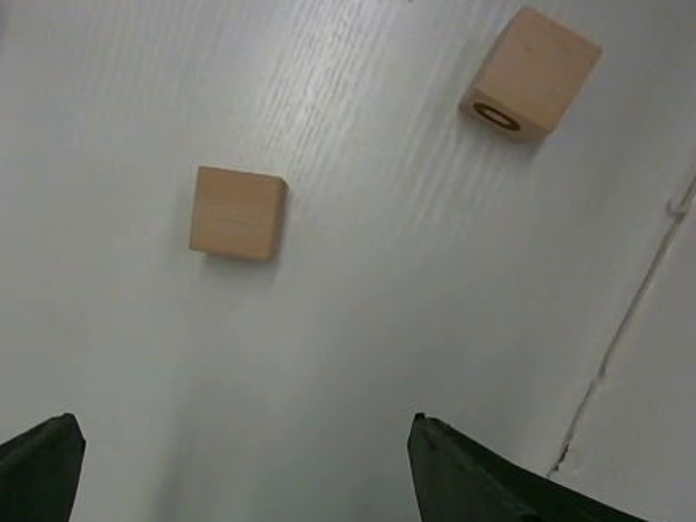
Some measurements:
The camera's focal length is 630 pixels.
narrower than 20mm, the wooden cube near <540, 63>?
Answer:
Nope
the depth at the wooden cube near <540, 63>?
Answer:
Approx. 199mm
